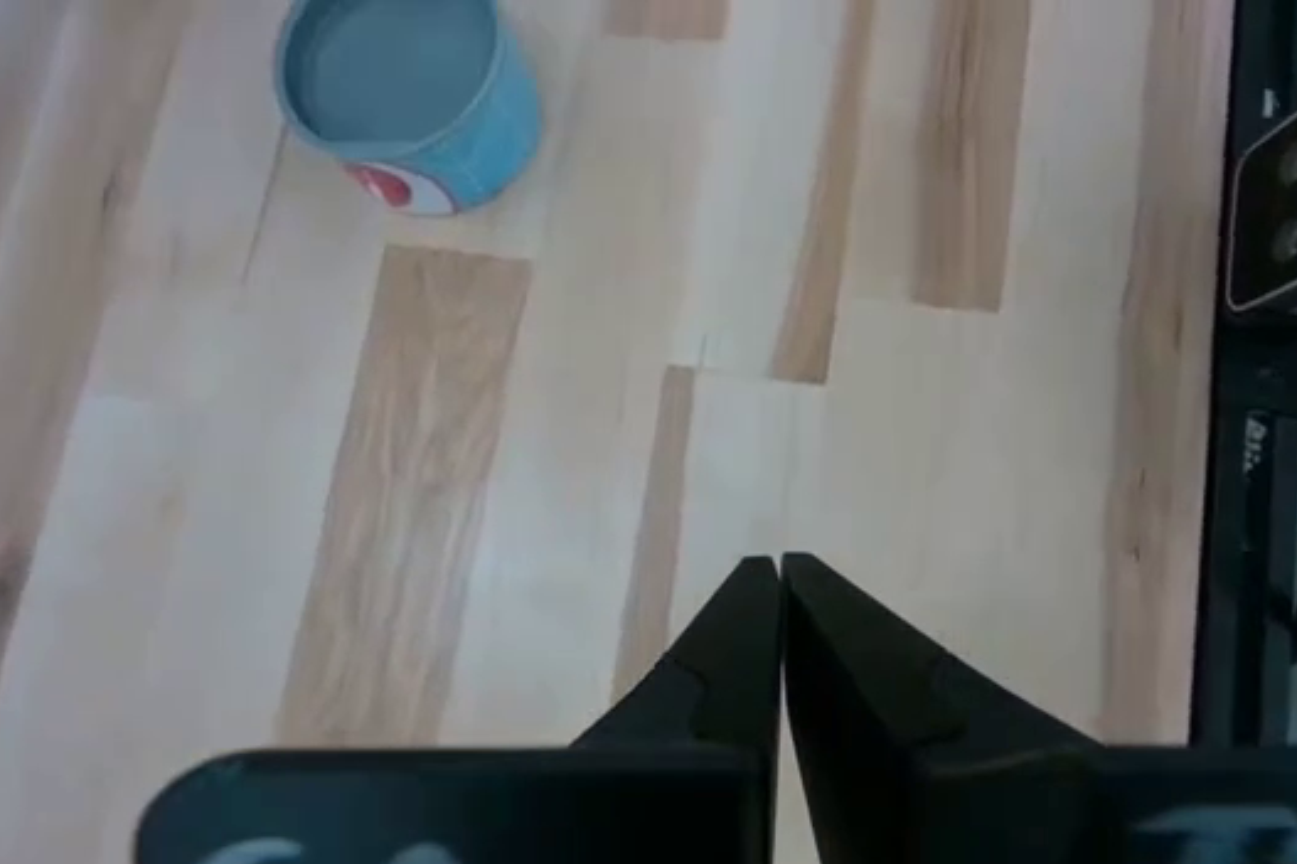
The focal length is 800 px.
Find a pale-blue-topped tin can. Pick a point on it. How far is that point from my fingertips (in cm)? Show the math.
Where the fingertips would meet: at (776, 590), depth ≈ 11.0 cm
Pale-blue-topped tin can: at (407, 82), depth ≈ 21.3 cm
Ahead = object depth − fingertip depth = 21.3 − 11.0 = 10.3 cm
Right of the fingertips ≈ -9.0 cm
Down from the fingertips ≈ -11.8 cm
Straight-line distance = √(ahead² + right² + down²) = √(10.3² + (-9.0)² + (-11.8)²) = 18.1 cm
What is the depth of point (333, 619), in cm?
22.0
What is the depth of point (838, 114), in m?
0.23
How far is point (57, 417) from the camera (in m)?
0.24
